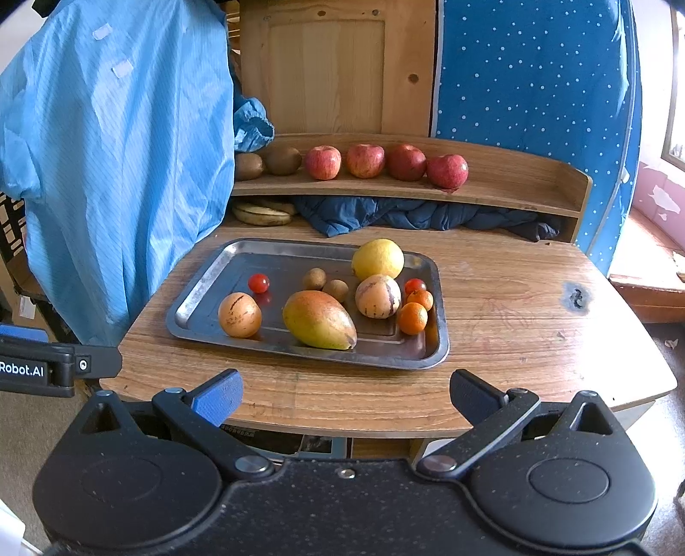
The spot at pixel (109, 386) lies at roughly 24.4 cm from the camera.
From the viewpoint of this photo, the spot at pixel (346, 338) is 28.5 cm away.
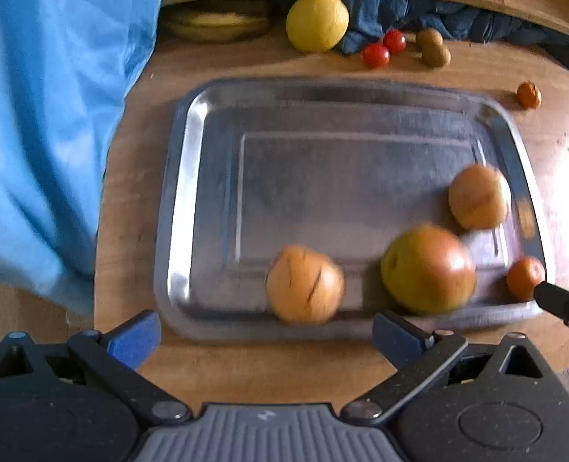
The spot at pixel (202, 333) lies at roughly 19.2 cm from the camera.
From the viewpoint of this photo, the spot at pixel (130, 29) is 23.5 cm away.
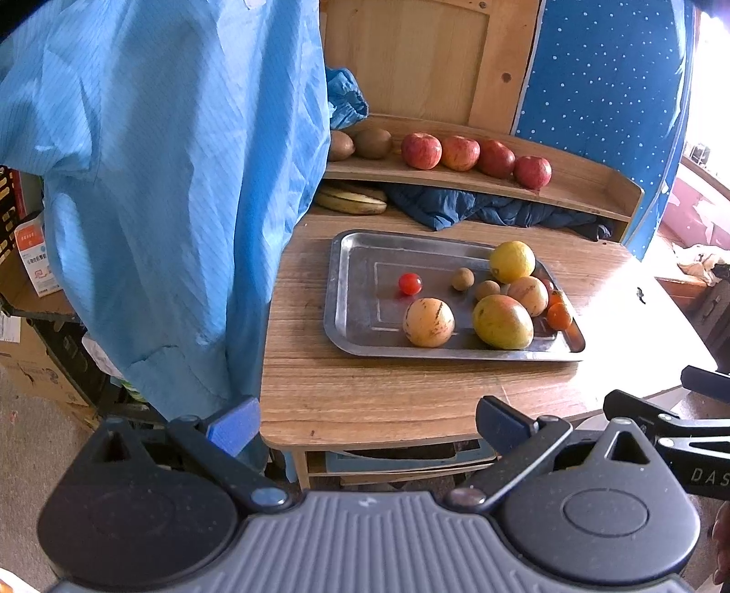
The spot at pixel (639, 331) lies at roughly 38.9 cm from the camera.
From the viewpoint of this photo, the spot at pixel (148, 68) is 16.6 cm away.
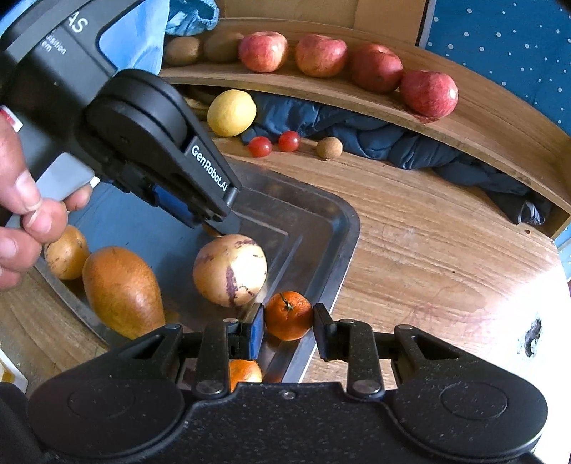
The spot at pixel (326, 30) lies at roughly 26.5 cm from the camera.
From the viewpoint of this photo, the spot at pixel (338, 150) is 27.4 cm away.
